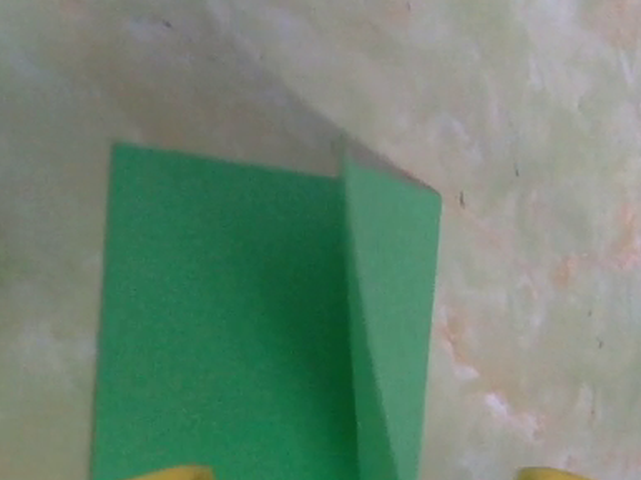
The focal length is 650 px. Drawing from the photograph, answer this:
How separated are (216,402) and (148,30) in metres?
0.082

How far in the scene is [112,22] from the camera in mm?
133

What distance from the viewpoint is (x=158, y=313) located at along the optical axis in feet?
0.461

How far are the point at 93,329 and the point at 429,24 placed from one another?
12.4 cm

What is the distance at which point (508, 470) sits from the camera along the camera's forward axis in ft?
0.737

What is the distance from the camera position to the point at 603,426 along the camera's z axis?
10.47 inches

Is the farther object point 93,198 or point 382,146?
point 382,146

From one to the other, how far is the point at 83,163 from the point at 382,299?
0.086 metres

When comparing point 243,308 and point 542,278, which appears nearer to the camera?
point 243,308

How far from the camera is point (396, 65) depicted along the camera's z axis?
0.181 m

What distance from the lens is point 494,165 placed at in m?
0.210

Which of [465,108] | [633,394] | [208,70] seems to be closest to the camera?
[208,70]

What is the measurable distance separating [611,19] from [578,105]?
0.140 ft

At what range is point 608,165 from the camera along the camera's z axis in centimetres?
25.6

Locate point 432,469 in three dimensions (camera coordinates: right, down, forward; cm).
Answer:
(3.5, 7.1, 19.9)

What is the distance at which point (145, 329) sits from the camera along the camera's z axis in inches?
5.47

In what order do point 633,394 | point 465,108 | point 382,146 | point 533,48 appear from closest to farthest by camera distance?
point 382,146 < point 465,108 < point 533,48 < point 633,394

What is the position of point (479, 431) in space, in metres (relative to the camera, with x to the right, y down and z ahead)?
(0.053, 0.063, 0.213)

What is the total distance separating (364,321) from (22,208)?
8.5 centimetres

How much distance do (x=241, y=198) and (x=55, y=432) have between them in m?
0.062

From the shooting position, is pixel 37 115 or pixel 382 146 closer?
pixel 37 115

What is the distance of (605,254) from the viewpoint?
10.16 inches

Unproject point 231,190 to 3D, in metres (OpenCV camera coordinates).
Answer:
(-0.020, -0.011, 0.150)
